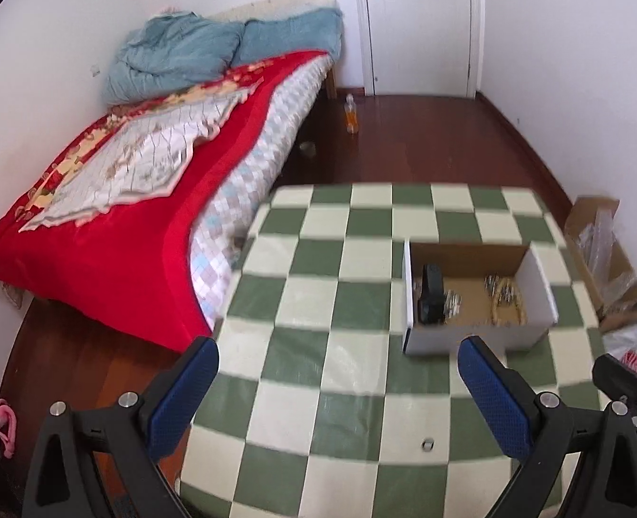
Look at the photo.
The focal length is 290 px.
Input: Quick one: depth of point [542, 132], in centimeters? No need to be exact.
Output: 108
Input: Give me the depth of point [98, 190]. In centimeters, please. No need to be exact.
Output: 69
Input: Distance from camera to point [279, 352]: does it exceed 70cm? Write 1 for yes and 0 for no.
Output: 0
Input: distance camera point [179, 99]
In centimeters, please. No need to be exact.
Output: 129
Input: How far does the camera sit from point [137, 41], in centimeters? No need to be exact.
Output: 129
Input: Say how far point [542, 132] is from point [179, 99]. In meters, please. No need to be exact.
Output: 1.95
